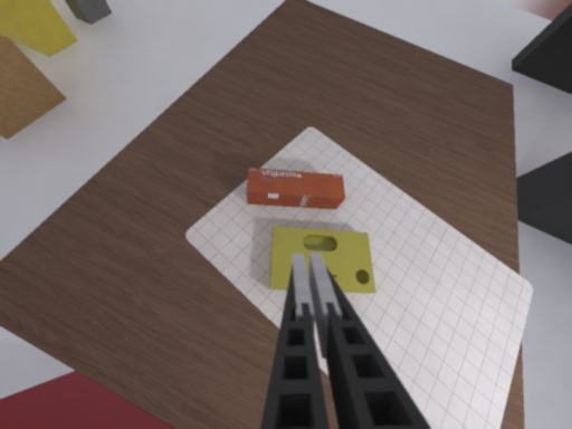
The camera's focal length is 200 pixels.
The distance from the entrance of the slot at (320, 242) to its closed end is 1.8cm.
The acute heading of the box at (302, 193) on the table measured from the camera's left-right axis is 1 deg.
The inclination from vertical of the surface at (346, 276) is 90 deg.
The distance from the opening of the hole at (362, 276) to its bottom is 1.7cm.
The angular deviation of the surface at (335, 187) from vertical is 90 deg.
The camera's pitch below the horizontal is 66 deg.
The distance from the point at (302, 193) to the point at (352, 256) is 14.3cm.
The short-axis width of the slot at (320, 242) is 2.9cm.
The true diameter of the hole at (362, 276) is 2.5cm.
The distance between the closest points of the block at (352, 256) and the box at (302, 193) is 5.2cm.
